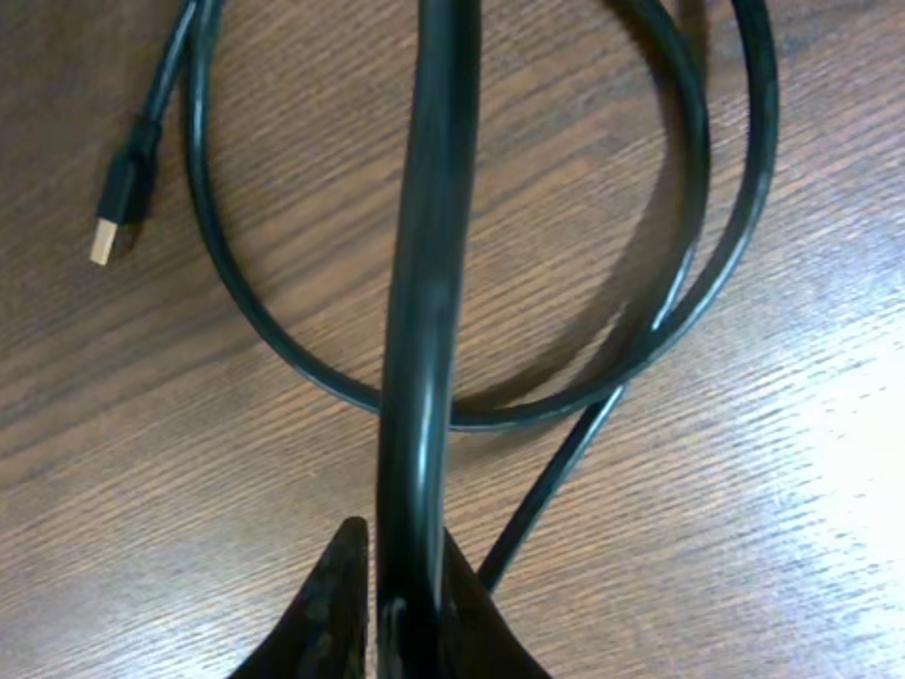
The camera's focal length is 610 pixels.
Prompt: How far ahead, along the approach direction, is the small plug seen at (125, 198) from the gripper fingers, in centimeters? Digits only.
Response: 9.2

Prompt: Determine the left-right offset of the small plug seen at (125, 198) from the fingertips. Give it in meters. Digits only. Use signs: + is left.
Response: 0.074

